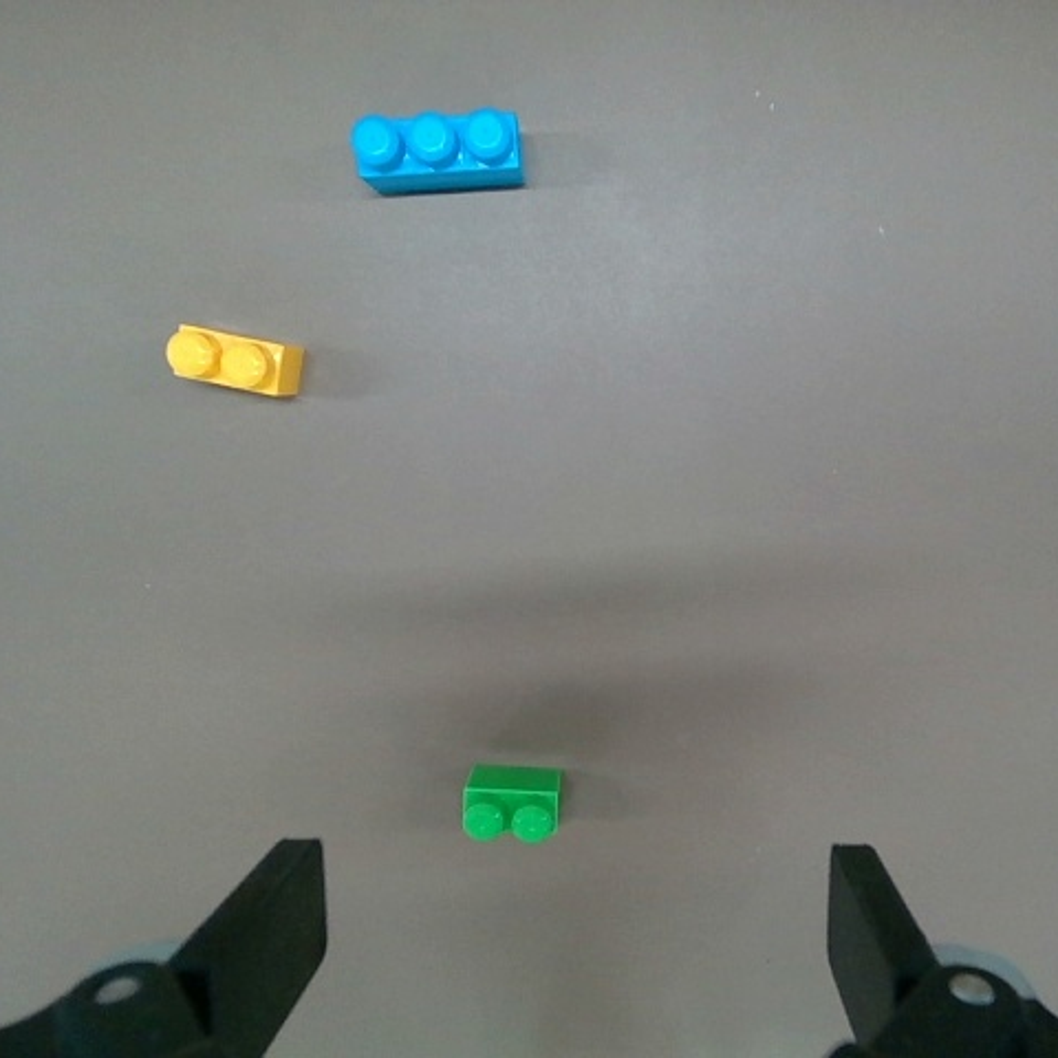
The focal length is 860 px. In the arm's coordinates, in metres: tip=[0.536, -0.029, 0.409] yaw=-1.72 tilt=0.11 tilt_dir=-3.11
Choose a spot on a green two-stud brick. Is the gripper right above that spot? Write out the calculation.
Green two-stud brick: pixel (514, 805)
Where the gripper would land: (606, 510)
Gap right in the image ≈ -0.065 m
Gap up in the image ≈ -0.187 m
Image right, in the arm's axes = (cos(yaw), sin(yaw)) = (cos(-1.72), sin(-1.72)) = (-0.149, -0.989)
Image up, in the arm's axes = (-sin(yaw), cos(yaw)) = (0.989, -0.149)
Move = gap right × image right + gap up × image up = -0.065 × (-0.149, -0.989) + (-0.187) × (0.989, -0.149) = (-0.175, 0.092) m
Goal = tip + move = (0.536, -0.029) + (-0.175, 0.092) = (0.361, 0.063) m
Distance to move = √((-0.175)² + 0.092²) = 0.198 m
Lined up (within 0.02 m)? 0.198 ≥ 0.02, so no
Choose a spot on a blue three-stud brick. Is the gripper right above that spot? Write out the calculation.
Blue three-stud brick: pixel (435, 150)
Where the gripper would land: (606, 510)
Gap right in the image ≈ -0.089 m
Gap up in the image ≈ 0.217 m
Image right, in the arm's axes = (cos(yaw), sin(yaw)) = (cos(-1.72), sin(-1.72)) = (-0.149, -0.989)
Image up, in the arm's axes = (-sin(yaw), cos(yaw)) = (0.989, -0.149)
Move = gap right × image right + gap up × image up = -0.089 × (-0.149, -0.989) + 0.217 × (0.989, -0.149) = (0.228, 0.056) m
Goal = tip + move = (0.536, -0.029) + (0.228, 0.056) = (0.764, 0.027) m
Distance to move = √(0.228² + 0.056²) = 0.235 m
Lined up (within 0.02 m)? 0.235 ≥ 0.02, so no
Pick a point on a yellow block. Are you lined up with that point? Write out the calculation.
Yellow block: pixel (234, 360)
Where the gripper would land: (606, 510)
Gap right in the image ≈ -0.218 m
Gap up in the image ≈ 0.104 m
Image right, in the arm's axes = (cos(yaw), sin(yaw)) = (cos(-1.72), sin(-1.72)) = (-0.149, -0.989)
Image up, in the arm's axes = (-sin(yaw), cos(yaw)) = (0.989, -0.149)
Move = gap right × image right + gap up × image up = -0.218 × (-0.149, -0.989) + 0.104 × (0.989, -0.149) = (0.135, 0.200) m
Goal = tip + move = (0.536, -0.029) + (0.135, 0.200) = (0.671, 0.171) m
Distance to move = √(0.135² + 0.200²) = 0.241 m
Lined up (within 0.02 m)? 0.241 ≥ 0.02, so no
